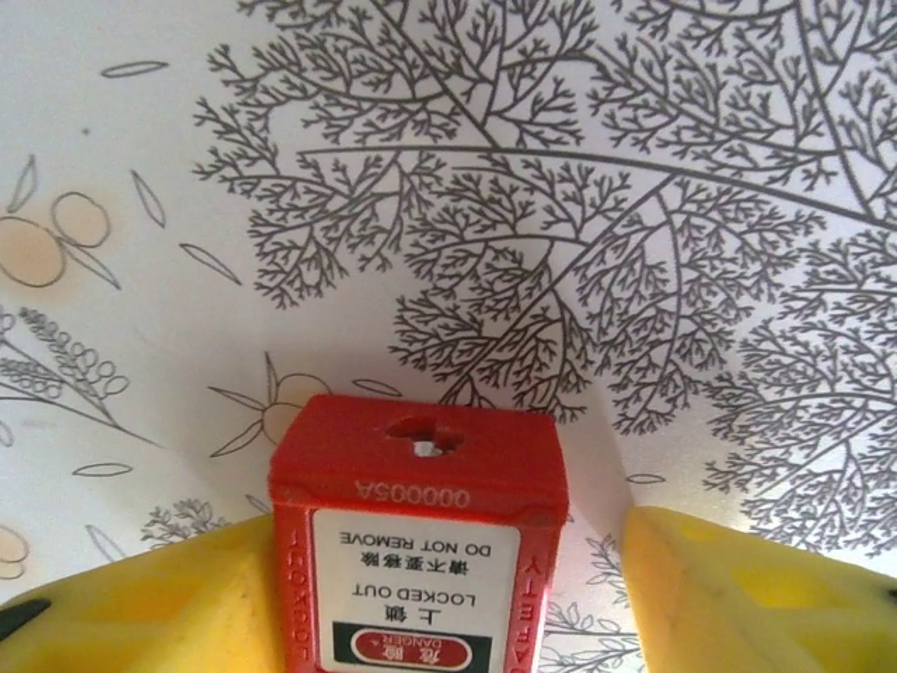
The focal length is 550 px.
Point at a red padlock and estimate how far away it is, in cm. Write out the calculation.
Pixel: (422, 512)
Endpoints: (276, 534), (559, 534)
Size in the image = 559 - 276 = 283 px
Actual size: about 3.7 cm
Distance from the camera = focal length * actual size / size in the image = 550 * 3.7 / 283 = 7.2 cm
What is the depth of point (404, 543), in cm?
7.2
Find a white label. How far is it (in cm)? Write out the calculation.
Pixel: (415, 589)
Endpoints: (317, 589), (512, 596)
Size in the image = sqrt((512 - 317)^2 + (596 - 589)^2) = 195 px
Actual size: about 2.7 cm
Distance from the camera = focal length * actual size / size in the image = 550 * 2.7 / 195 = 7.6 cm
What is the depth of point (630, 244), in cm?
7.6
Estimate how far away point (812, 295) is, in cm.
7.6
